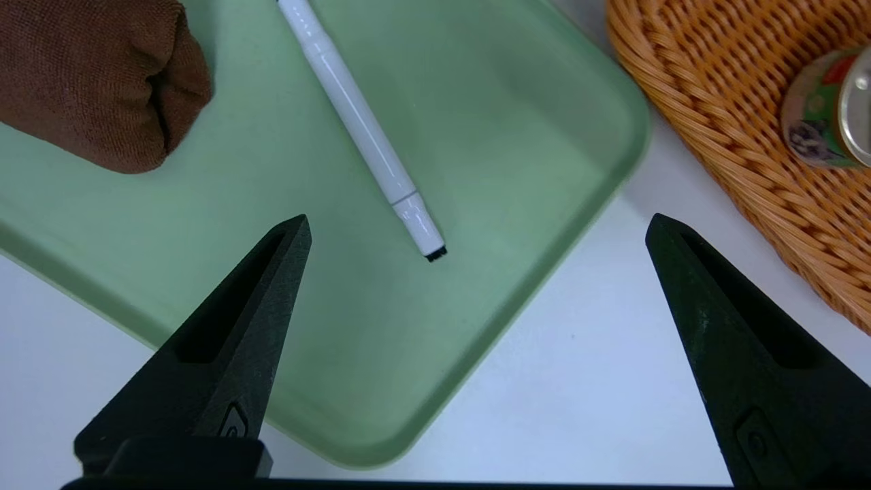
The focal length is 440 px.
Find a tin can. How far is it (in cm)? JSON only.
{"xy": [823, 113], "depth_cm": 21.4}
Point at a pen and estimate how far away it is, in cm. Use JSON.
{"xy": [360, 128], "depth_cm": 22.1}
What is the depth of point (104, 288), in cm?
23.5
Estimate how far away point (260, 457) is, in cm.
5.7
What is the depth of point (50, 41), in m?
0.160
